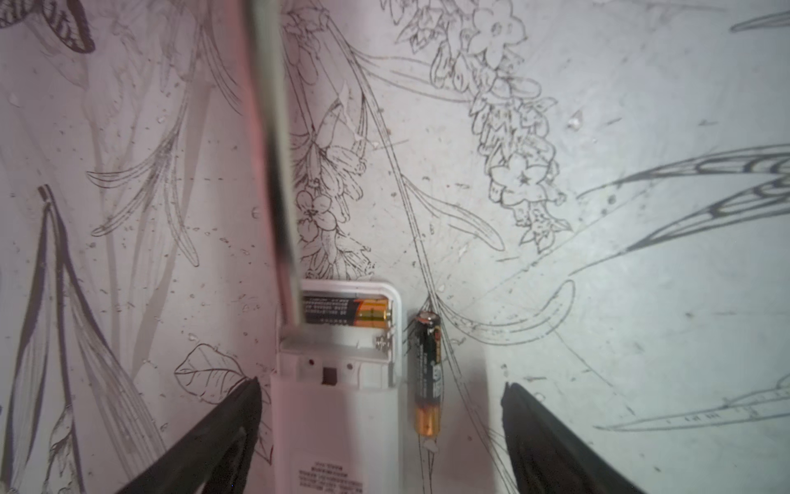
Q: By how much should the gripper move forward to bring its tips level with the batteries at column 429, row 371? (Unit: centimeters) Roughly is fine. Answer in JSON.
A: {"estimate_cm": 1}
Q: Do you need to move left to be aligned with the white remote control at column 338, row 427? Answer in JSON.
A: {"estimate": true}
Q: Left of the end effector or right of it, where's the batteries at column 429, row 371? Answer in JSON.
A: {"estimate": "right"}
